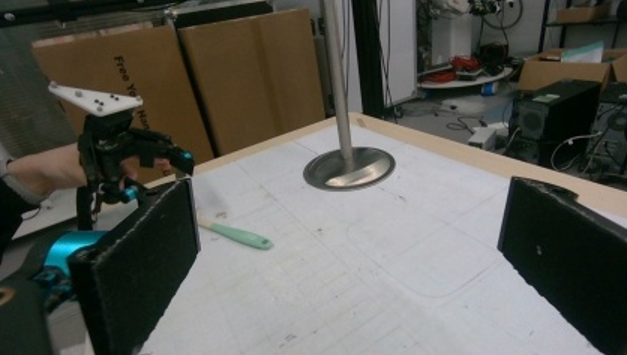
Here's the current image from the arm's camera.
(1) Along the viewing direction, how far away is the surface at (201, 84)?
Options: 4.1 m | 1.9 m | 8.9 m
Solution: 1.9 m
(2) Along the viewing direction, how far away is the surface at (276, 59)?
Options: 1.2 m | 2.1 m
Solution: 2.1 m
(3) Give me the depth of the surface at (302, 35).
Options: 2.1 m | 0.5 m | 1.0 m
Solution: 2.1 m
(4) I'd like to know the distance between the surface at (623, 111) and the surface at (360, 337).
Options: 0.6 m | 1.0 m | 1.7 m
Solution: 1.7 m
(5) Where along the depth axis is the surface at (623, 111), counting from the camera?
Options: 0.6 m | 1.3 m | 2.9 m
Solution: 1.3 m
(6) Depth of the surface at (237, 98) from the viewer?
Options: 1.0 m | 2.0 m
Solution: 2.0 m
